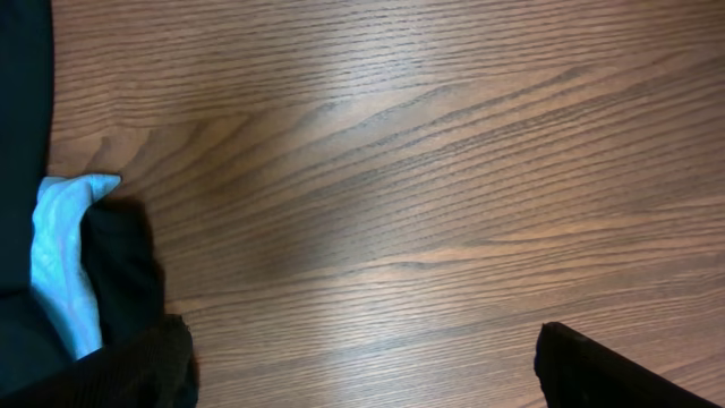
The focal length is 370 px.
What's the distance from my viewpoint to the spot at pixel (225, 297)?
~276 millimetres.
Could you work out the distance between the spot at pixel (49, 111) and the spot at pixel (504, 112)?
~300 millimetres.
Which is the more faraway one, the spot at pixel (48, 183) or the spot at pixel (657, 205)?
The spot at pixel (657, 205).
